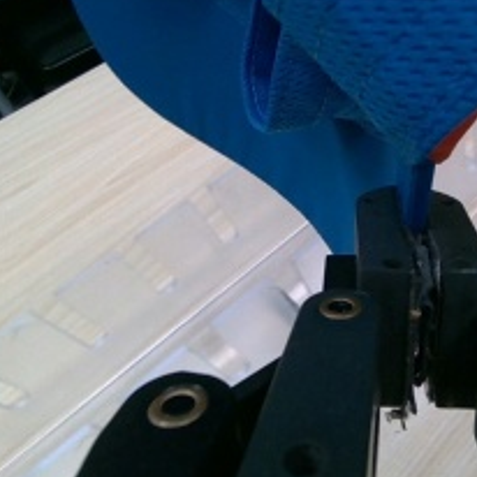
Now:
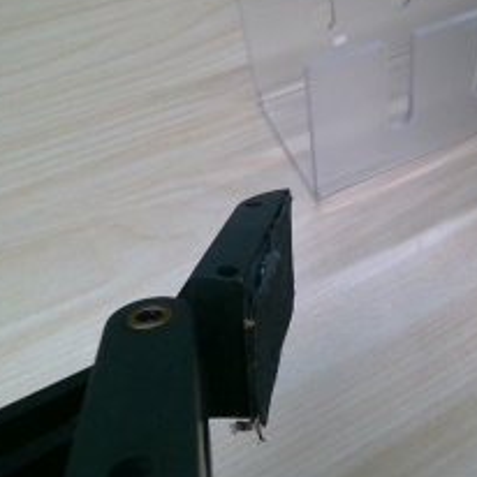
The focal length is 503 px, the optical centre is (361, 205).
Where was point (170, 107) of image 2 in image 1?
out of view
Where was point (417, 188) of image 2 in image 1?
out of view
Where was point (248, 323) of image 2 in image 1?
on the gripper
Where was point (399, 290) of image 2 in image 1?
out of view
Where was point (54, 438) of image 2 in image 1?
on the gripper
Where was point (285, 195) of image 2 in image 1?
on the gripper
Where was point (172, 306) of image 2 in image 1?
on the gripper
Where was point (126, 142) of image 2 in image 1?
out of view
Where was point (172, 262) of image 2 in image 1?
out of view
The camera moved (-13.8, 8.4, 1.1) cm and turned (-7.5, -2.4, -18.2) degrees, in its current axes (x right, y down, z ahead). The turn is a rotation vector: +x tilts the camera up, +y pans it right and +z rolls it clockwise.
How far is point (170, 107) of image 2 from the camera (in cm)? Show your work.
Match in image 1: out of view, so can't triangulate
Estimated depth ≈ 23.3 cm
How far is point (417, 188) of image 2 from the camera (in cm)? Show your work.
Match in image 1: out of view, so can't triangulate
Estimated depth ≈ 20.9 cm
